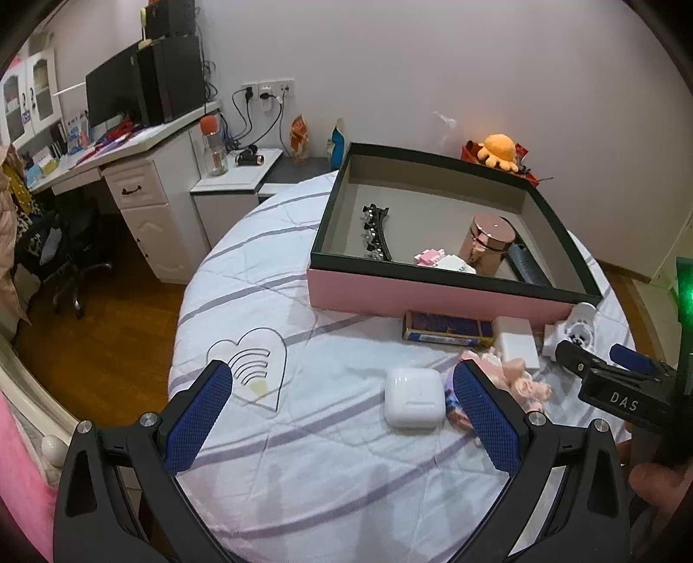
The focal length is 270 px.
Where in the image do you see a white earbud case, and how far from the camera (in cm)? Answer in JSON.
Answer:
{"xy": [414, 404], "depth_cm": 15.5}

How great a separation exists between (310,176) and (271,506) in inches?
42.34

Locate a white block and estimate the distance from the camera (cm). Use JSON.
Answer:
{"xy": [518, 342], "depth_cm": 18.1}

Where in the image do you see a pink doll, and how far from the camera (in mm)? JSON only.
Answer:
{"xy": [520, 377], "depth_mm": 137}

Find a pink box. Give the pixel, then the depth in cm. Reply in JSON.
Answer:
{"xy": [433, 299], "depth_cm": 19.5}

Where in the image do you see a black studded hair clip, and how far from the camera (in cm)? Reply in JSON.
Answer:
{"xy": [376, 234], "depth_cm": 26.7}

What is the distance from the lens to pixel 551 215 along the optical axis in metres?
0.26

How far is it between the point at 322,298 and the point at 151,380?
1041 mm

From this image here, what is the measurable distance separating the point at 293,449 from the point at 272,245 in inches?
7.73

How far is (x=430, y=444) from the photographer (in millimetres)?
150

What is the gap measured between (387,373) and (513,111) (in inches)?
50.78

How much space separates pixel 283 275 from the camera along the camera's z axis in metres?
0.24

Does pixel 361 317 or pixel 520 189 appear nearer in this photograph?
pixel 361 317

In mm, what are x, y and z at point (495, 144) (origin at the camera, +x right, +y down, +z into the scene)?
(626, -569, 835)

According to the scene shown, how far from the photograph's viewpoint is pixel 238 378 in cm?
17.6

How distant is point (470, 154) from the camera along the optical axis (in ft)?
3.06

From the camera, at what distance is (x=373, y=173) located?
0.35 metres

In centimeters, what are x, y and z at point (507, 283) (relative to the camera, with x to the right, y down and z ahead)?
(12.6, -0.1, 17.4)

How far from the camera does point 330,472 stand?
137 millimetres

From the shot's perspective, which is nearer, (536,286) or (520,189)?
(536,286)

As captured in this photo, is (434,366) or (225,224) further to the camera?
(225,224)

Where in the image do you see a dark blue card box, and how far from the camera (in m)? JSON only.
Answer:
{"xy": [448, 329], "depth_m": 0.198}

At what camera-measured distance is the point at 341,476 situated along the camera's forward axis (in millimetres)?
135
